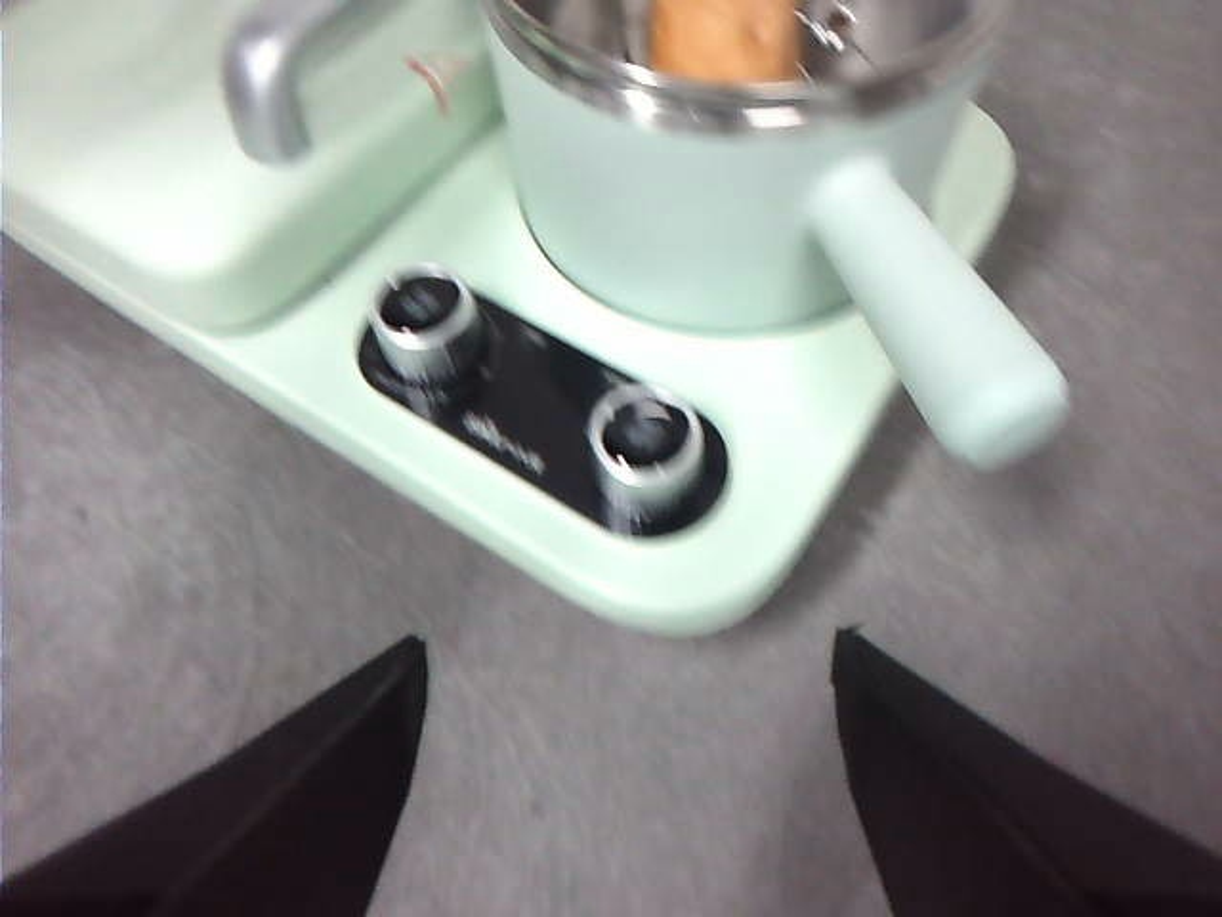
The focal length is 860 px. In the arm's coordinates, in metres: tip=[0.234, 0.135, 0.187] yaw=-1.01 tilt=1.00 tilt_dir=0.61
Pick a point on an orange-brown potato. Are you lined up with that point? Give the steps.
Orange-brown potato: pixel (701, 39)
Going straight down, the gripper lands at: (662, 881)
Error right in the picture ≈ 0.019 m
Error up in the picture ≈ 0.204 m
Picture right, in the arm's axes = (cos(yaw), sin(yaw)) = (cos(-1.01), sin(-1.01)) = (0.532, -0.847)
Picture up, in the arm's axes = (-sin(yaw), cos(yaw)) = (0.847, 0.532)
Move = error right · picture right + error up · picture up = 0.019 · (0.532, -0.847) + 0.204 · (0.847, 0.532) = (0.183, 0.092) m
Goal = tip + move = (0.234, 0.135) + (0.183, 0.092) = (0.417, 0.227) m
Distance to move = √(0.183² + 0.092²) = 0.205 m
Lined up (within 0.02 m)? 0.205 ≥ 0.02, so no
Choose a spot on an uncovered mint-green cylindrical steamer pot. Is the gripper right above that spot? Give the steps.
Uncovered mint-green cylindrical steamer pot: pixel (711, 209)
Going straight down, the gripper lands at: (662, 881)
Error right in the picture ≈ 0.020 m
Error up in the picture ≈ 0.152 m
Picture right, in the arm's axes = (cos(yaw), sin(yaw)) = (cos(-1.01), sin(-1.01)) = (0.532, -0.847)
Picture up, in the arm's axes = (-sin(yaw), cos(yaw)) = (0.847, 0.532)
Move = error right · picture right + error up · picture up = 0.020 · (0.532, -0.847) + 0.152 · (0.847, 0.532) = (0.139, 0.064) m
Goal = tip + move = (0.234, 0.135) + (0.139, 0.064) = (0.373, 0.199) m
Distance to move = √(0.139² + 0.064²) = 0.153 m
Lined up (within 0.02 m)? 0.153 ≥ 0.02, so no
